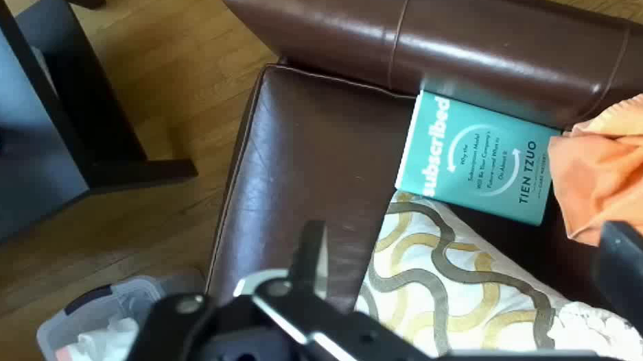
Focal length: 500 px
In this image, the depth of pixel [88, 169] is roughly 0.976 m.
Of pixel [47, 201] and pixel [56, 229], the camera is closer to pixel [47, 201].
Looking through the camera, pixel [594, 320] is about 0.450 m away.
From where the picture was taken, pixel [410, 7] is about 0.628 m away.
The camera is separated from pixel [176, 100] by 1.379 m.
